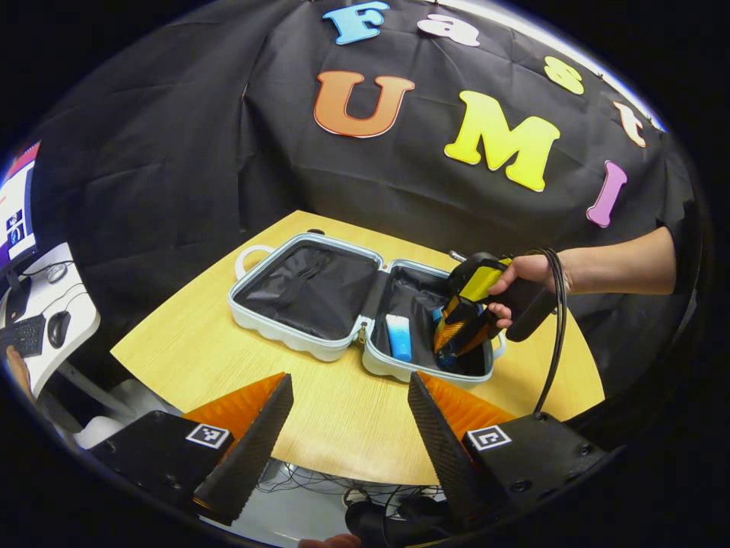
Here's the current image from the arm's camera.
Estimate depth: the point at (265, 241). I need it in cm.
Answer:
That's 63.0 cm.
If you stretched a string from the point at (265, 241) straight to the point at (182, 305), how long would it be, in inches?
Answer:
Somewhere around 12.6 in.
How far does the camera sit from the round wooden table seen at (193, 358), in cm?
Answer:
Maybe 29.6 cm.
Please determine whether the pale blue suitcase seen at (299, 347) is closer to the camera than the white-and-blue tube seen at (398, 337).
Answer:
yep
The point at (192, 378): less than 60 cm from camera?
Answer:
yep
